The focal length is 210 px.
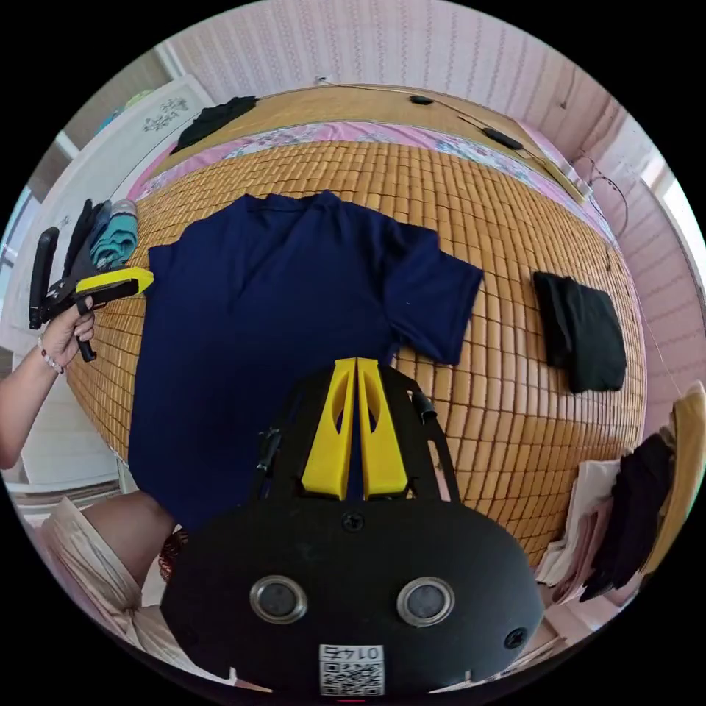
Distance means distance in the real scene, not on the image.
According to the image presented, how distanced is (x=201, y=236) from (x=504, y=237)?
0.556m

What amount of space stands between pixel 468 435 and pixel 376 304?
0.196 metres

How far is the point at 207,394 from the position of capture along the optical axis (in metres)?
0.238

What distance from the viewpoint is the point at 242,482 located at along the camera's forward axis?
213 mm

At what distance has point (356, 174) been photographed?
298 millimetres

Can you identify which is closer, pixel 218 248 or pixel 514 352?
pixel 514 352

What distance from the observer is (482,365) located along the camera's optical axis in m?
0.232

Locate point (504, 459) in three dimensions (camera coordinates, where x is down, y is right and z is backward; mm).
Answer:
(130, 198, -210)

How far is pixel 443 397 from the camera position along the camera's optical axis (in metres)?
0.228

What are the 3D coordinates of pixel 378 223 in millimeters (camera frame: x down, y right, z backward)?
(-195, 34, -256)

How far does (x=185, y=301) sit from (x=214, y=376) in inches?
6.05

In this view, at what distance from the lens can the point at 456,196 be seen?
282 mm

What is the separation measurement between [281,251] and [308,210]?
0.083m

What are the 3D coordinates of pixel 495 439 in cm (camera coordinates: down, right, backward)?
(10.0, 18.0, -21.5)

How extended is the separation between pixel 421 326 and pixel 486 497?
244mm

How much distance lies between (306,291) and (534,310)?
341 millimetres

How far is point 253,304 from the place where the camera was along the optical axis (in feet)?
0.857

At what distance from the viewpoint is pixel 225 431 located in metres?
0.226

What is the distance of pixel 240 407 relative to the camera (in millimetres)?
231

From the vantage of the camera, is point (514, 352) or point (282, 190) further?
point (282, 190)
